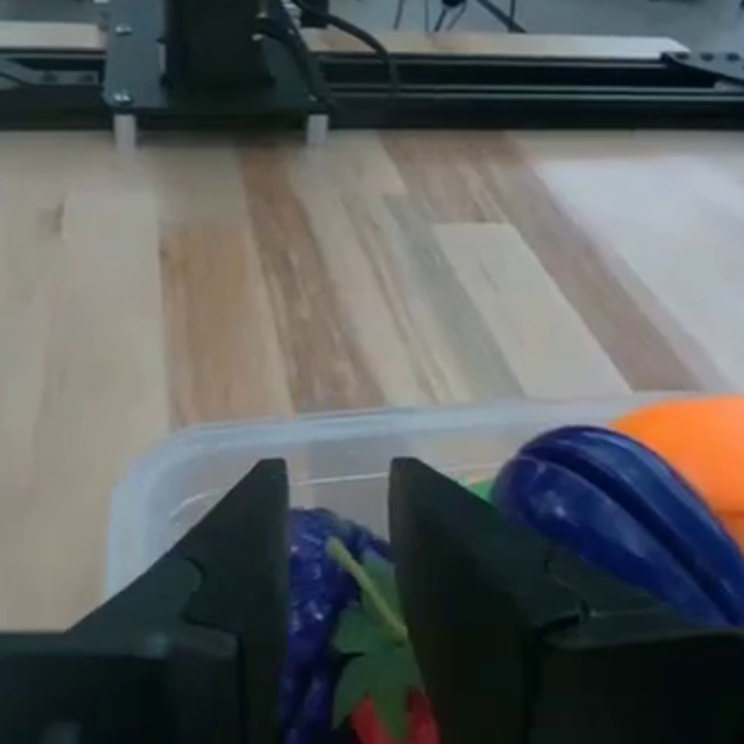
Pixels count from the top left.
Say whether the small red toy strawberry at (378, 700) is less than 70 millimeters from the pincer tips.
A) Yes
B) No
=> A) Yes
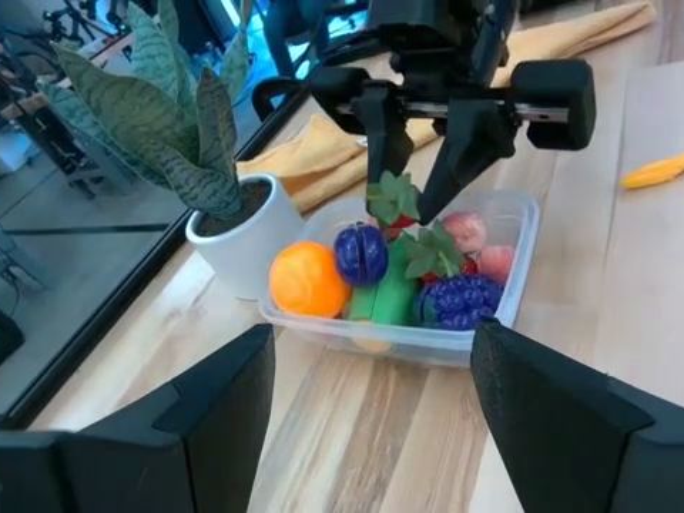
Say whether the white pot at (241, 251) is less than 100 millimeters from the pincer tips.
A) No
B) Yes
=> A) No
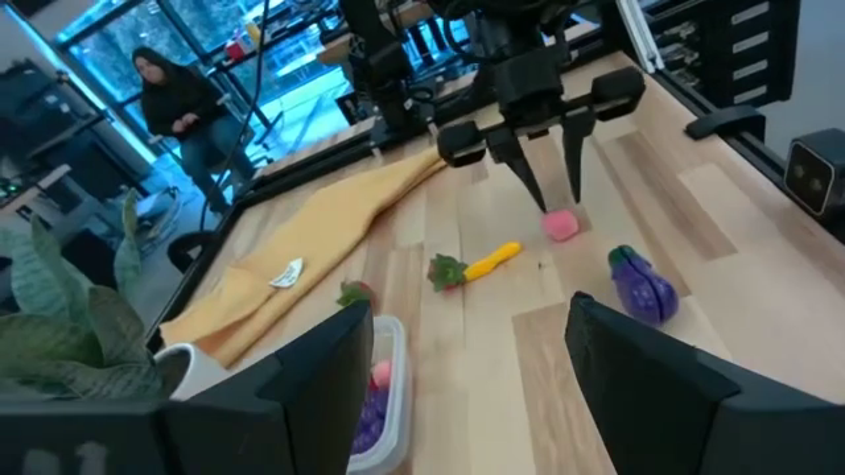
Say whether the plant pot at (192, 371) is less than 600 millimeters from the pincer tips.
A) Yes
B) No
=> A) Yes
